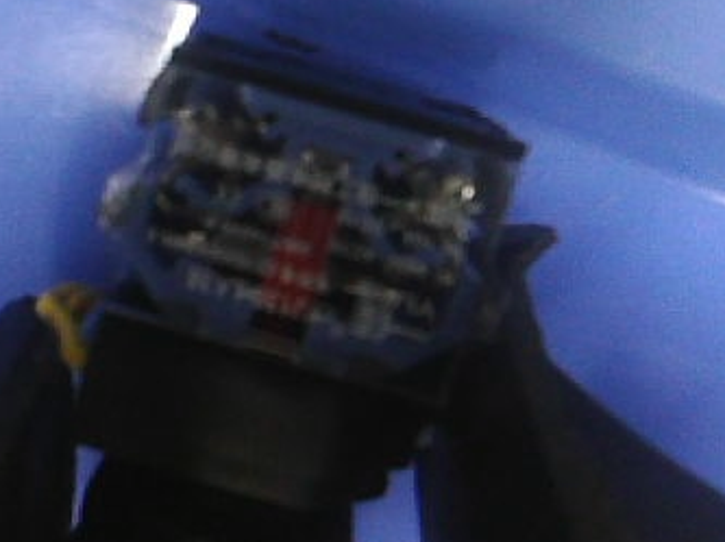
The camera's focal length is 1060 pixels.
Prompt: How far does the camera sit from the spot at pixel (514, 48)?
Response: 117 millimetres

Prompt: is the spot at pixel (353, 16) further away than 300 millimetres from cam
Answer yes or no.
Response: No

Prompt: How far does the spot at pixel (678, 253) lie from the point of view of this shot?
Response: 143 millimetres

